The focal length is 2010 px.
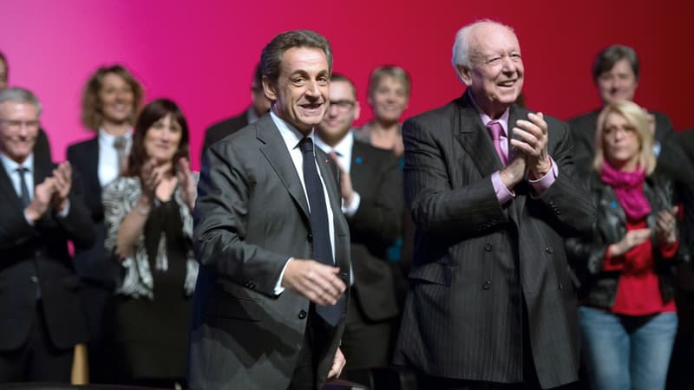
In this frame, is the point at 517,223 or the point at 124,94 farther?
the point at 124,94

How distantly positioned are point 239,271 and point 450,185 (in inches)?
52.2

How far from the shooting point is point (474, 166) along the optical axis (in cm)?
555

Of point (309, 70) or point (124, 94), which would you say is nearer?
point (309, 70)

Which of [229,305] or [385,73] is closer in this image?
[229,305]

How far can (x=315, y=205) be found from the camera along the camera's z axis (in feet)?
15.8

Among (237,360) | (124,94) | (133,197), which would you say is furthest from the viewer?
(124,94)

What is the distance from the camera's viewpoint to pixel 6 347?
7.31 m

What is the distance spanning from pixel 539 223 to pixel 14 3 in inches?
227

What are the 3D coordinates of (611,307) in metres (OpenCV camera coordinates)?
(0.95, 0.40, 7.21)

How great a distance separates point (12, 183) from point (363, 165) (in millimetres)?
1506

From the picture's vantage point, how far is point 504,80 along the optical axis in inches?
217

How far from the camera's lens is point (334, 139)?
837 cm

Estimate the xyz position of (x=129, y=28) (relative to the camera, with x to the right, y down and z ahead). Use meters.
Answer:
(-1.18, -0.91, 10.95)

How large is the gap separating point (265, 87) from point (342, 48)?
6.32m

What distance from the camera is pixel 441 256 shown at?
556 cm

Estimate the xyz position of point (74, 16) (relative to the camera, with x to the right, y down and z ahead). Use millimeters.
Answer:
(-1477, -970, 10875)

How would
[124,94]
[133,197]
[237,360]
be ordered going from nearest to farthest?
[237,360] < [133,197] < [124,94]

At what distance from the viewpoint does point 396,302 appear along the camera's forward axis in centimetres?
841

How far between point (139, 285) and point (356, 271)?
103 centimetres

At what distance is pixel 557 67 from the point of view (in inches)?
461

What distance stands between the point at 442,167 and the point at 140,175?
2.44 meters

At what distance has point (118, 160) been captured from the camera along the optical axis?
9156mm
